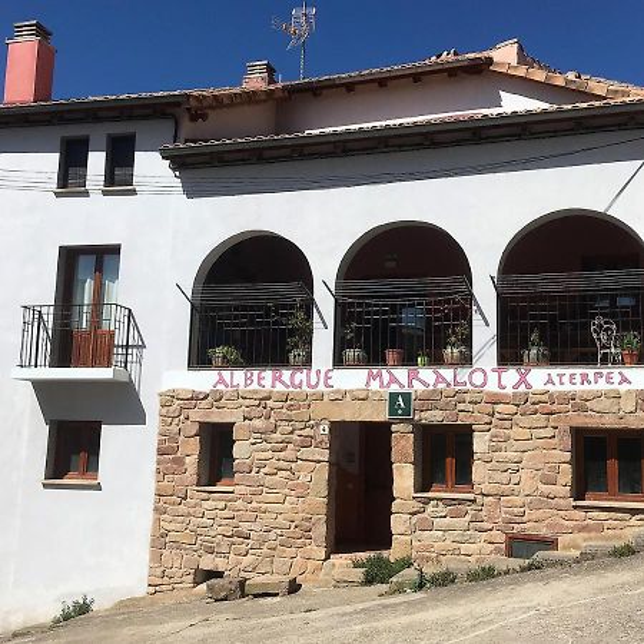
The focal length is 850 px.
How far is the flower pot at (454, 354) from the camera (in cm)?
1187.5
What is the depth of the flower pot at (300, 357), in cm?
1268.8
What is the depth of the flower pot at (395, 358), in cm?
1219.5
